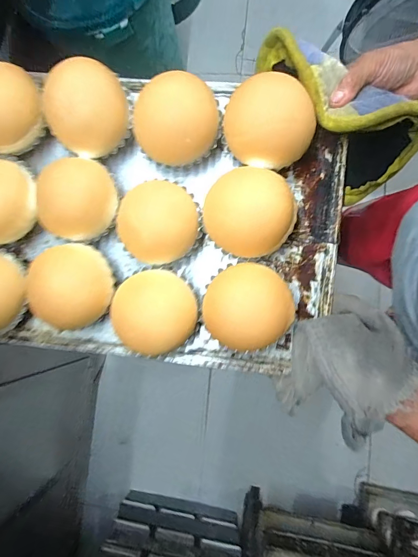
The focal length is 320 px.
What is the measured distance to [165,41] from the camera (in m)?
1.060

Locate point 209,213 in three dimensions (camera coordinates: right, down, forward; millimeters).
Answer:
(1, -65, 321)

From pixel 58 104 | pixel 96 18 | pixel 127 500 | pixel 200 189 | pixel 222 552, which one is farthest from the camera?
pixel 127 500

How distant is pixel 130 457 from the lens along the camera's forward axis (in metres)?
1.211

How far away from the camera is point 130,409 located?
1.252 m

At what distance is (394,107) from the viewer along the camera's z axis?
0.320 m

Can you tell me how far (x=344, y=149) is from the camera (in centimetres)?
36.5

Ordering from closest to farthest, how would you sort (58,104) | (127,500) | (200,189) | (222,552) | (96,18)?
(58,104), (200,189), (96,18), (222,552), (127,500)

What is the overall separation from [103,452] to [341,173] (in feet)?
4.066

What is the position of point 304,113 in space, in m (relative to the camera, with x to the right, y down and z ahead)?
(0.094, -0.163, 0.315)

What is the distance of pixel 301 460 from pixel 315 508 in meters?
0.149

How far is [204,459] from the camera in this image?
122.4cm

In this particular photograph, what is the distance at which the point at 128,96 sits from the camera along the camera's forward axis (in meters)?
0.366

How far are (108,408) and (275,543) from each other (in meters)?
0.726

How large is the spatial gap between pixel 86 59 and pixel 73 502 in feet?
3.942

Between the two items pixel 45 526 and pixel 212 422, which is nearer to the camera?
pixel 45 526

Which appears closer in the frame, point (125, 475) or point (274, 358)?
point (274, 358)

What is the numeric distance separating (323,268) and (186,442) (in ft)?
3.635

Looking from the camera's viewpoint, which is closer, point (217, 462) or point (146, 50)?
point (146, 50)

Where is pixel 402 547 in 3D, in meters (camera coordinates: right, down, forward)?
(0.498, 0.692, 0.824)

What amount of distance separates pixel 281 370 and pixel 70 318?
9.54 inches

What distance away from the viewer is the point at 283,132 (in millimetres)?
319

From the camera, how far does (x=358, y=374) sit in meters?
0.319
